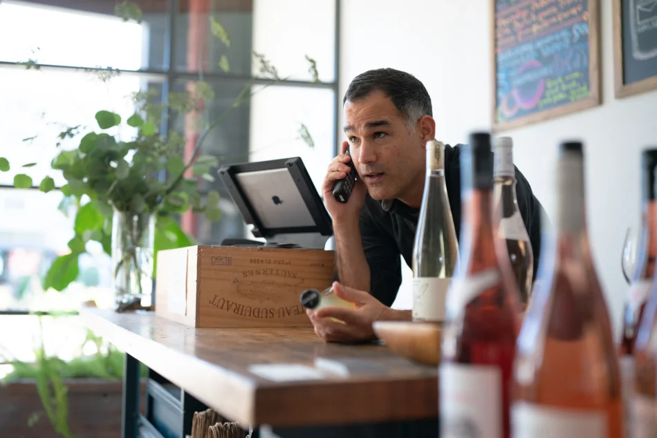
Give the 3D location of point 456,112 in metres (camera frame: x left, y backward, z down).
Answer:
(-0.58, -3.29, -0.49)

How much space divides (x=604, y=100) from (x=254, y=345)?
1.80 meters

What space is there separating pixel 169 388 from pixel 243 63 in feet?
9.29

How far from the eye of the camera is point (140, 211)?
2324 millimetres

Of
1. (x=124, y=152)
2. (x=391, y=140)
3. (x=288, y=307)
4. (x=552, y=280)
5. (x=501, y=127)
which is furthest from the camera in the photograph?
(x=501, y=127)

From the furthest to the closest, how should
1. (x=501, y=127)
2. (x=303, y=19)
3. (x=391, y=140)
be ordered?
1. (x=303, y=19)
2. (x=501, y=127)
3. (x=391, y=140)

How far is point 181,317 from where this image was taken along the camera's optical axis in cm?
153

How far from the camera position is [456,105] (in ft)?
10.8

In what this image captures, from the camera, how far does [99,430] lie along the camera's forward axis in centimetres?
315

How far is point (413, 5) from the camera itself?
370 centimetres

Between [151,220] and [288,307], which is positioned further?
[151,220]

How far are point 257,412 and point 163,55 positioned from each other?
3.89 meters

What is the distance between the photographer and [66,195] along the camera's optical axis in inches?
93.2

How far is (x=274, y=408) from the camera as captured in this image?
0.61 m

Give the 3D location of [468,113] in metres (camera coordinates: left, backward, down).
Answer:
(-0.62, -3.18, -0.46)

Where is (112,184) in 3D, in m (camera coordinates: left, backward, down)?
(0.69, -2.30, -0.11)

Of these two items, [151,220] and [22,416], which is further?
[22,416]

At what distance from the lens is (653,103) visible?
219cm

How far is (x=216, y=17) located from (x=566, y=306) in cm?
413

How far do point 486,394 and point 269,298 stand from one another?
974mm

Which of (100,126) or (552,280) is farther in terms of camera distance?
(100,126)

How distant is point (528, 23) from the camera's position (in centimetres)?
278

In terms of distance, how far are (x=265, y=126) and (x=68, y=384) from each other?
196cm
